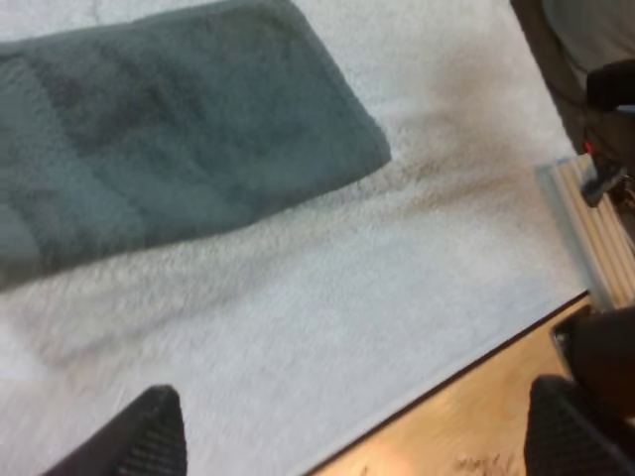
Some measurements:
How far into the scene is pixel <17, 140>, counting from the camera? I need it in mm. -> about 307mm
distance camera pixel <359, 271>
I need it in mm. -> about 415mm
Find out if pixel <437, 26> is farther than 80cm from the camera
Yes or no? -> no
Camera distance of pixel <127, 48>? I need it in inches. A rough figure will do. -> about 14in
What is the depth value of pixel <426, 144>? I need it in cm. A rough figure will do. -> about 50cm
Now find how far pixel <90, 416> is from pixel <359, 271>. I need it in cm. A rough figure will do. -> about 19cm
